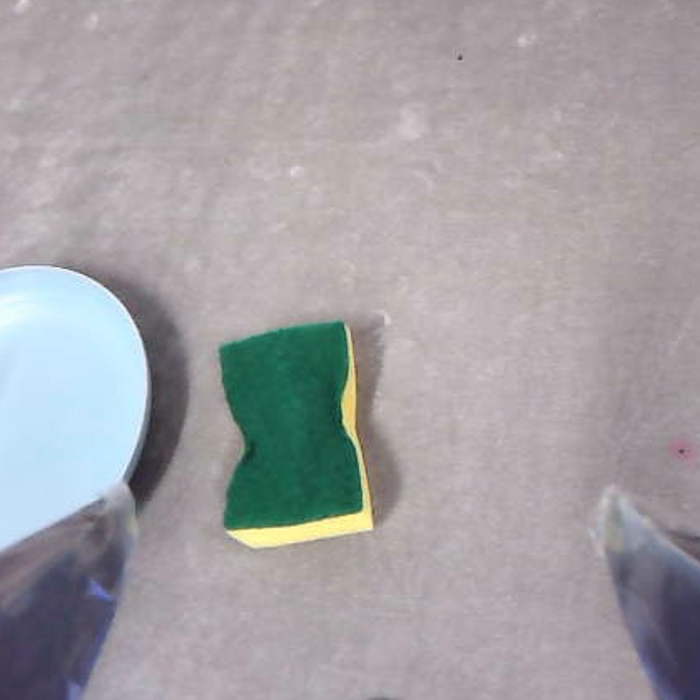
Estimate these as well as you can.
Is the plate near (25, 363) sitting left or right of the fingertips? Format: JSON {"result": "left"}
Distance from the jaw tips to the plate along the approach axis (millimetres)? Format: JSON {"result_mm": 301}
